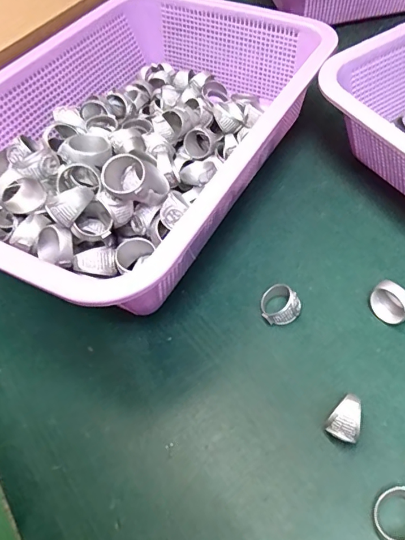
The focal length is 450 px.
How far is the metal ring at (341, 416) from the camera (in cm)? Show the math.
Edges: (349, 393), (349, 444)
Actual size ≈ 2.8 cm
Apparent size = 444 − 393 = 51 px
Distance = focal length × actual size ÷ apparent size = 450 × 2.8 ÷ 51 = 24.7 cm
